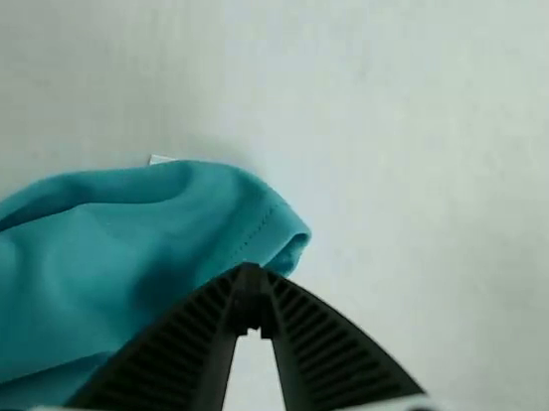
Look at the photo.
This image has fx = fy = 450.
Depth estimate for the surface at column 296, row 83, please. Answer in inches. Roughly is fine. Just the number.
6
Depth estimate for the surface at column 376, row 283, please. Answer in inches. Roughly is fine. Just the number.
7
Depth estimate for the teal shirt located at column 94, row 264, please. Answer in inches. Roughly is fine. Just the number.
6
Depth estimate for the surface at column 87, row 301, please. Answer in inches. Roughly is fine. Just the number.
6
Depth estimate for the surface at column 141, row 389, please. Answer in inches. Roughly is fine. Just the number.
3
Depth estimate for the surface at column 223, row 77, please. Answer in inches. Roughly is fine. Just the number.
6
